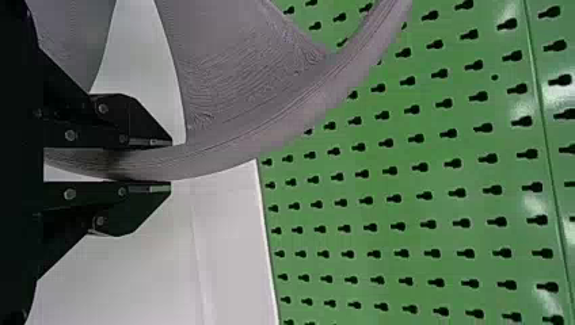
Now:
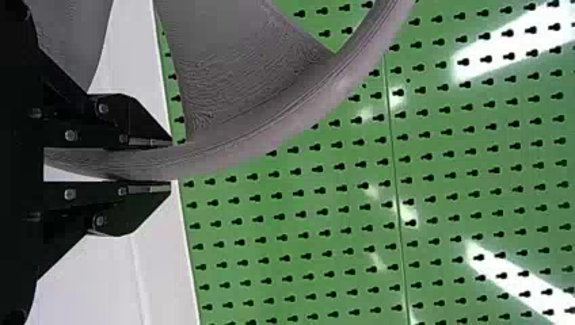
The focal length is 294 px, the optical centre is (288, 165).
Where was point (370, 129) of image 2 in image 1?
[508, 139]
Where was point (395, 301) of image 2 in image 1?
out of view
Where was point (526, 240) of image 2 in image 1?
out of view
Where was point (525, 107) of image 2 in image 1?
out of view
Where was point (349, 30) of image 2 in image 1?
[468, 3]
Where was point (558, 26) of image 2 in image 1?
out of view
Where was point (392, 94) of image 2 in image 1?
[548, 83]
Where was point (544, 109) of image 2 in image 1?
out of view
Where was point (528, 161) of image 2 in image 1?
out of view
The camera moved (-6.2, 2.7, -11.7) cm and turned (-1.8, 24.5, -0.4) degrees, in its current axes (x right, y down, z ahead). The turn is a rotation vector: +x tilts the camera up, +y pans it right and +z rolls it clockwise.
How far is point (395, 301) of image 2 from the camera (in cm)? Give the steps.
In image 1: out of view, so can't triangulate
Depth by eye ≈ 68.5 cm
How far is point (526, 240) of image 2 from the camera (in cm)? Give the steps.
In image 1: out of view, so can't triangulate
Depth by eye ≈ 66.6 cm
